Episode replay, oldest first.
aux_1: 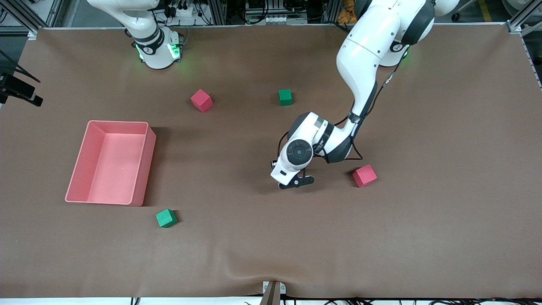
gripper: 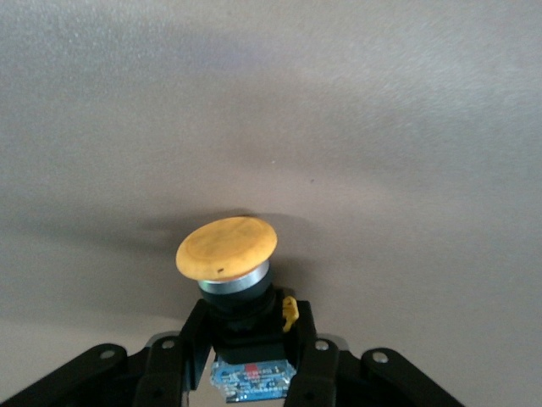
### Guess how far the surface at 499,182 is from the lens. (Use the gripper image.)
Its depth is about 14.4 centimetres.

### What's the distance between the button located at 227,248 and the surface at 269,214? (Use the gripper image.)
Best guess: 3.5 centimetres.

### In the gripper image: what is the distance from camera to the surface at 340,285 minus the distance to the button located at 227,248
About 4.3 centimetres.

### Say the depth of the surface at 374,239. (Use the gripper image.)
Looks like 15.3 centimetres.

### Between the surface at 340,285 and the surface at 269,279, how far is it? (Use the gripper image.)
They're about 4.7 centimetres apart.

